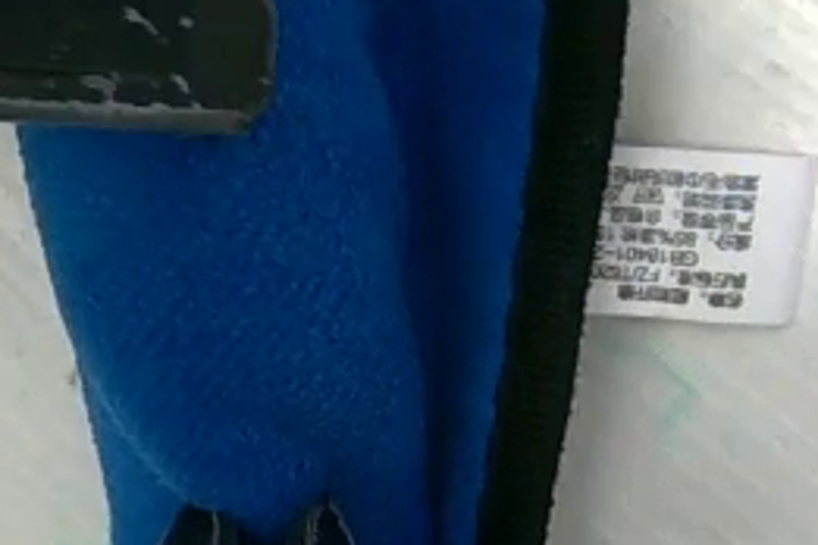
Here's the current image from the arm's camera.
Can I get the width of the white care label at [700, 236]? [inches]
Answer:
approx. 0.9 in
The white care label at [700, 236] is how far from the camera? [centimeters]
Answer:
approx. 15.0 cm
